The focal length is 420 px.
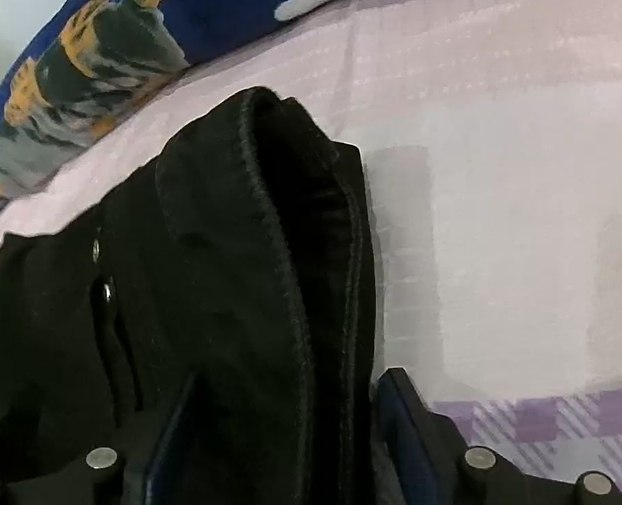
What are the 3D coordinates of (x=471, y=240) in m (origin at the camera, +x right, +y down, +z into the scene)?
(0.054, -0.004, 0.134)

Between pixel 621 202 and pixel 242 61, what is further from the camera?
pixel 242 61

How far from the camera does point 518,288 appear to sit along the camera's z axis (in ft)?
0.392

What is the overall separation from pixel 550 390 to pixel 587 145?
88mm

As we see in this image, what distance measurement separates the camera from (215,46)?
26.0 centimetres

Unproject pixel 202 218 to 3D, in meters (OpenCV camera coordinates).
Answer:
(-0.027, -0.009, 0.104)

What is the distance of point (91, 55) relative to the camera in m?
0.256

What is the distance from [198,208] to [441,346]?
0.082m

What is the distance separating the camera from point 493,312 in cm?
12.0

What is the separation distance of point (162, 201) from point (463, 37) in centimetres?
16.3

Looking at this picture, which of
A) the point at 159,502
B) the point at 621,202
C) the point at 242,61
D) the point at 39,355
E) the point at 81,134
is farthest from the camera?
the point at 81,134

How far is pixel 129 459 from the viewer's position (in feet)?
0.236

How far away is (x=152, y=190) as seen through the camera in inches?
5.10

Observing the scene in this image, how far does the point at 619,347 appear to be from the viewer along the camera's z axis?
9.5 cm

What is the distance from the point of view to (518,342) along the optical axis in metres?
0.112

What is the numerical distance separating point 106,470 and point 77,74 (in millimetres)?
305

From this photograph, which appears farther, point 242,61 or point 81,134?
point 81,134

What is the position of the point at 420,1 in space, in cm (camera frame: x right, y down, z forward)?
(6.5, -14.5, 20.8)

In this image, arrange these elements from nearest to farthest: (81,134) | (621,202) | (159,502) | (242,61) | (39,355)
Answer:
(159,502) < (621,202) < (39,355) < (242,61) < (81,134)

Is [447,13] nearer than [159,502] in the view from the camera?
No

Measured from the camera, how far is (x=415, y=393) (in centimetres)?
10.1

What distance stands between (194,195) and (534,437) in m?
0.113

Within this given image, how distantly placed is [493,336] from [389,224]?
2.23 inches
